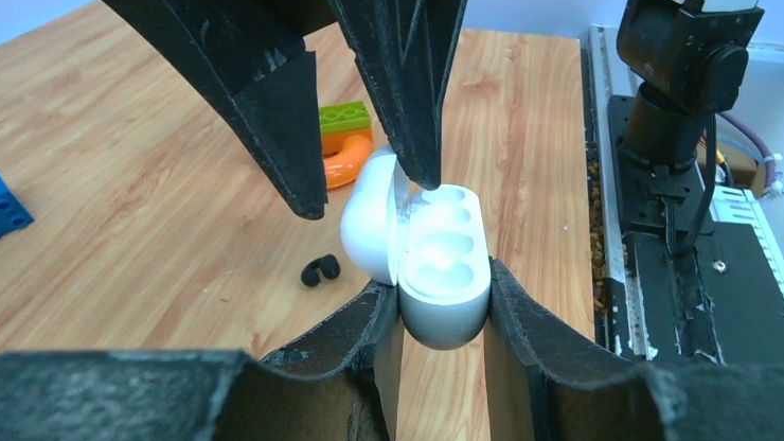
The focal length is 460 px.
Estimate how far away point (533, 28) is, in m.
0.66
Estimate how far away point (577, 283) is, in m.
0.32
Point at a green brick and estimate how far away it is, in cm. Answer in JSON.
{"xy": [342, 118], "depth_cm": 40.4}
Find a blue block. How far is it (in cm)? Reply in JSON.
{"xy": [12, 214], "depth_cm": 33.1}
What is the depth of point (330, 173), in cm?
37.7
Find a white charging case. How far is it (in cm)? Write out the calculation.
Location: (414, 241)
Edges: (343, 212), (488, 289)
Size in pixels = √((488 - 343)² + (289 - 212)²) = 164 px
Actual size ≈ 4.0 cm
Distance from the camera = focal length · actual size / size in pixels = 460 · 4.0 / 164 = 11.2 cm
